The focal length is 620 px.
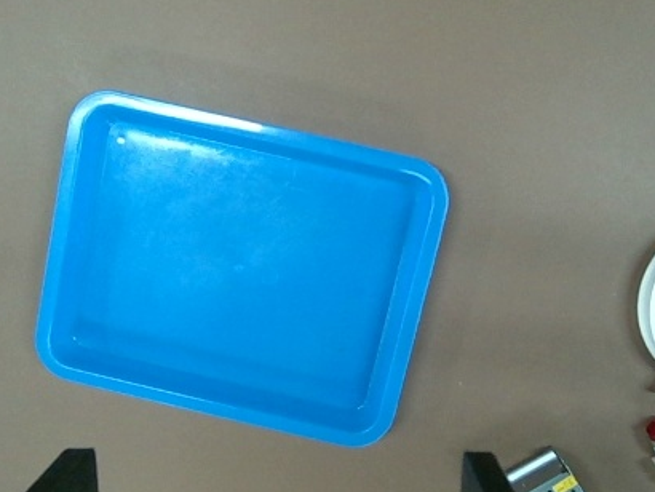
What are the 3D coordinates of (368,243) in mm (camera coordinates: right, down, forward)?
(37, -2, 562)

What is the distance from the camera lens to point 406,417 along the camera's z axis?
0.585 meters

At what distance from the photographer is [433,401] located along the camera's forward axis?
1.912 ft

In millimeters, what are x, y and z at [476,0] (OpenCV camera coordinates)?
(128, -211, 534)

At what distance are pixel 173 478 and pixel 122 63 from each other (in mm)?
394

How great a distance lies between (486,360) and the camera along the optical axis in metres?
0.576

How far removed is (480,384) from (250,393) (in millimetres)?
215

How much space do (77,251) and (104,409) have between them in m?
0.156

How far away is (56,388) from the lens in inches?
23.22

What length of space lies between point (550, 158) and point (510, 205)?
2.09 inches

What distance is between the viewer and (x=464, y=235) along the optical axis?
1.842 feet

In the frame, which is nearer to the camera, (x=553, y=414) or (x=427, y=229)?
(x=427, y=229)

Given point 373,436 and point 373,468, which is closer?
point 373,436

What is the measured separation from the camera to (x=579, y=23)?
0.534 metres

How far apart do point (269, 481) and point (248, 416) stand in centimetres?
8.6

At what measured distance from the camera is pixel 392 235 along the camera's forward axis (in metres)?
0.561

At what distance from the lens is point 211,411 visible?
1.831 feet

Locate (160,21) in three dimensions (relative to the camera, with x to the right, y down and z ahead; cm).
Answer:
(-14.7, -19.7, 54.2)

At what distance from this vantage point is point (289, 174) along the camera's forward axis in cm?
55.6

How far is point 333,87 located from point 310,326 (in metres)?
0.217
